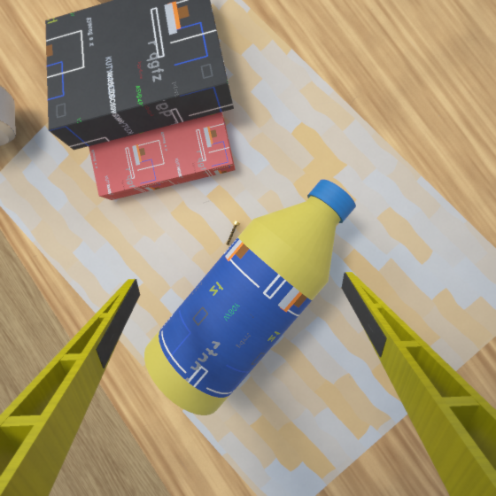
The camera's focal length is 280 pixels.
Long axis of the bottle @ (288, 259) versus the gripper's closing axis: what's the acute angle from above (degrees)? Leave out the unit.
48
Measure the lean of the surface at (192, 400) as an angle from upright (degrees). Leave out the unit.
67
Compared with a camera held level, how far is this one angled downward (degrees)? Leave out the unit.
86
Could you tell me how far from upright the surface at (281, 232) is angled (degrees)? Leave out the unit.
52
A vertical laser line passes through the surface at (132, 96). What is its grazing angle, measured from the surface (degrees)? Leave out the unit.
78
